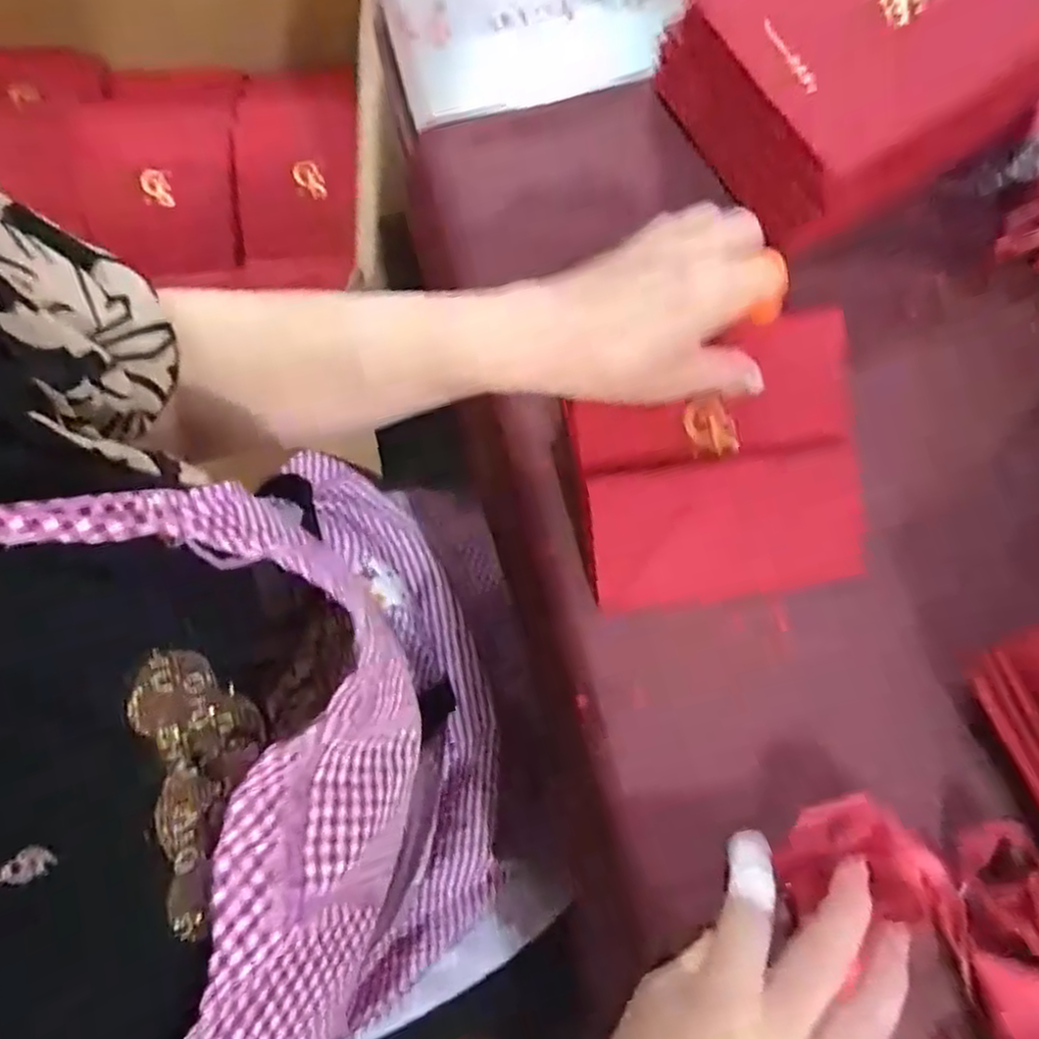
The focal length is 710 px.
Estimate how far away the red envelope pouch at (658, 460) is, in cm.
37.0
